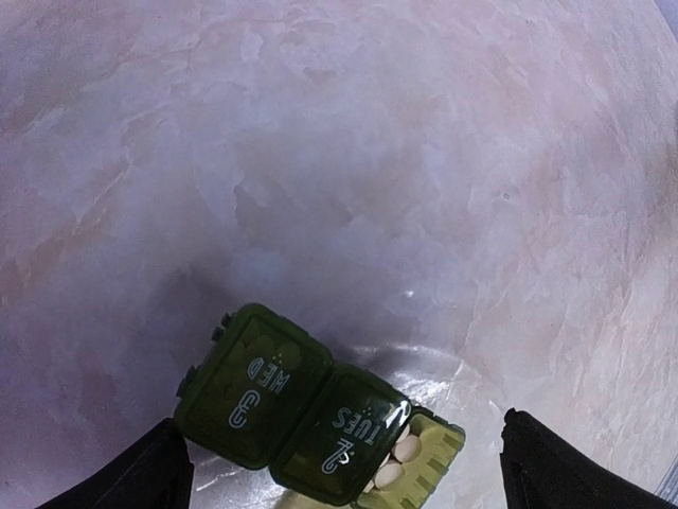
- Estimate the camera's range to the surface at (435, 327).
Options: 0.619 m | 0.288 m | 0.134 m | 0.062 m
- 0.134 m
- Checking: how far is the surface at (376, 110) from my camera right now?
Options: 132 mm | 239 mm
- 132 mm
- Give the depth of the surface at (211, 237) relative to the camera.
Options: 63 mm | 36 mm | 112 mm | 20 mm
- 112 mm
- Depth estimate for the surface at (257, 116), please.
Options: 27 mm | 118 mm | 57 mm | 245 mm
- 118 mm
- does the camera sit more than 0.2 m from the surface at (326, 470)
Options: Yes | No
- No
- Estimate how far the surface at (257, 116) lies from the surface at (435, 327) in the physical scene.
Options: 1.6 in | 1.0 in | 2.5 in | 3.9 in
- 3.9 in
